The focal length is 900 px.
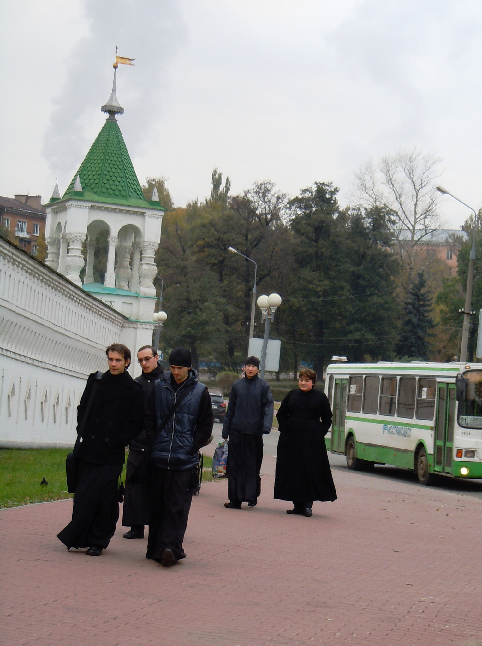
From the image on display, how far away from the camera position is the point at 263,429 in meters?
10.9

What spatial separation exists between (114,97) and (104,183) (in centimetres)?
306

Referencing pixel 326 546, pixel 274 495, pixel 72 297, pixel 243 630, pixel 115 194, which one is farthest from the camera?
pixel 115 194

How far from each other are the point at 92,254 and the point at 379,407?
1207 centimetres

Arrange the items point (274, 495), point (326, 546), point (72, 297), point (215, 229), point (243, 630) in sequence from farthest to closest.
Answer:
1. point (215, 229)
2. point (72, 297)
3. point (274, 495)
4. point (326, 546)
5. point (243, 630)

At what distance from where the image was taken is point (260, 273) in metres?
71.8

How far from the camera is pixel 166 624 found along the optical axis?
5195mm

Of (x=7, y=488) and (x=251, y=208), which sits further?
(x=251, y=208)

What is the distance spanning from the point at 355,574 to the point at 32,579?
2.72m

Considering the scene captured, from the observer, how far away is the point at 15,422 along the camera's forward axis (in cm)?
1524

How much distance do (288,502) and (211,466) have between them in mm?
4564

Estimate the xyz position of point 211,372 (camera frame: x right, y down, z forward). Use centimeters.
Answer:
(-246, 416, 7644)

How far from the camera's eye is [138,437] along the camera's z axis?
8.06 metres

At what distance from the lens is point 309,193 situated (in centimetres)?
7369

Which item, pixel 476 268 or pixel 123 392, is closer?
pixel 123 392

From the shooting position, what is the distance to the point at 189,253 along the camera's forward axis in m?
74.2

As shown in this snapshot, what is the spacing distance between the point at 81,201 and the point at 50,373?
419 inches

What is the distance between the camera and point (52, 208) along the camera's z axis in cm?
2838

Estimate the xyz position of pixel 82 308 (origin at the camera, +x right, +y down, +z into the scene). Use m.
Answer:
(-3.47, -0.31, 19.73)

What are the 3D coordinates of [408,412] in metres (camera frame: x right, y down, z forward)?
(3.66, 1.96, 19.70)

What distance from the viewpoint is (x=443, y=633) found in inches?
219

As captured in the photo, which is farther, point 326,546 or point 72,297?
point 72,297

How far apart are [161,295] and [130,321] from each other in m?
29.6
